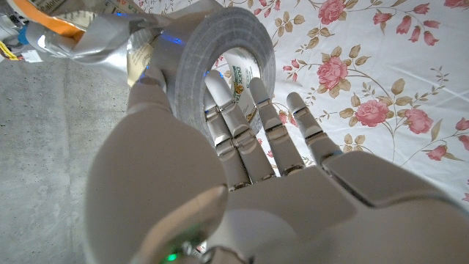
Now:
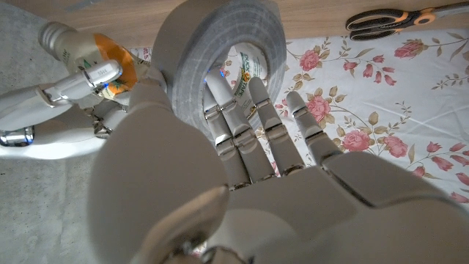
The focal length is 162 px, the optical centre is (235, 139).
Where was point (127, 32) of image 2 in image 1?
out of view
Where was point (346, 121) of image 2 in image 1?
[364, 88]
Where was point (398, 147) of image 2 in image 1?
[421, 121]
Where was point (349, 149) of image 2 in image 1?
[361, 122]
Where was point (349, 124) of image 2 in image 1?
[367, 92]
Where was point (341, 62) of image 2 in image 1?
[371, 13]
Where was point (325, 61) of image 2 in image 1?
[350, 12]
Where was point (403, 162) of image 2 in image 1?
[423, 139]
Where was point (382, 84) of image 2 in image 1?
[419, 44]
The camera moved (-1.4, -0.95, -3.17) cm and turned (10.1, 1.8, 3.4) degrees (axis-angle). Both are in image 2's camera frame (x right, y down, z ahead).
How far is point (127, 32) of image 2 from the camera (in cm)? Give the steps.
Same point in image 1: out of view, so can't triangulate
Estimated depth ≈ 59.6 cm
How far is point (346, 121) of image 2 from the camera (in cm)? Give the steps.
Same point in image 1: (364, 88)
Lens distortion: small
With the camera's turn undone = (364, 88) rotated by (-10.1, -1.8, -3.4) degrees = (349, 112)
Parallax in y = 112 - 121 = -9 px, too small to triangulate
Estimated depth ≈ 37.0 cm
